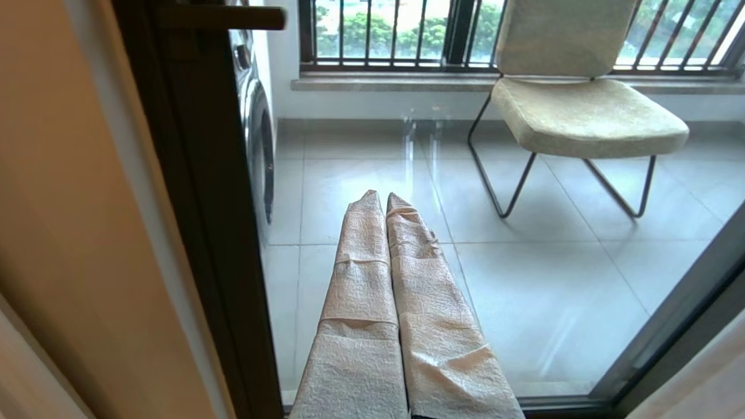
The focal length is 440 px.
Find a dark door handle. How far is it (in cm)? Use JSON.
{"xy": [224, 17], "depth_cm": 39.8}
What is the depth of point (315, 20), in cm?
185.0
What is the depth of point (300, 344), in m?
1.325
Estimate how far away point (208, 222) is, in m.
0.634
